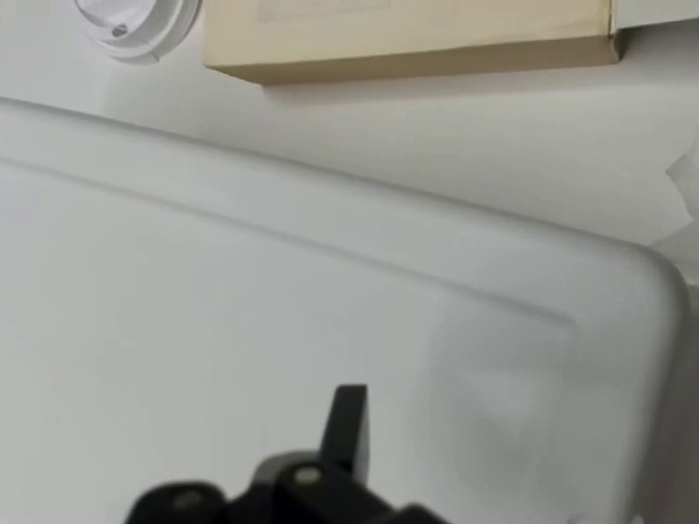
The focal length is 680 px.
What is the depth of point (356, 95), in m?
0.328
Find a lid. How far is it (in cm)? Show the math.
Position in the image: (138, 29)
Edges: (85, 31), (187, 31)
Size in pixels = 187 - 85 = 102 px
Physical size: about 5.9 cm
Depth = focal length * physical size / size in pixels = 680 * 5.9 / 102 = 39.3 cm
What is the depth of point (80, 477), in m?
0.260
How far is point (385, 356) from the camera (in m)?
0.202
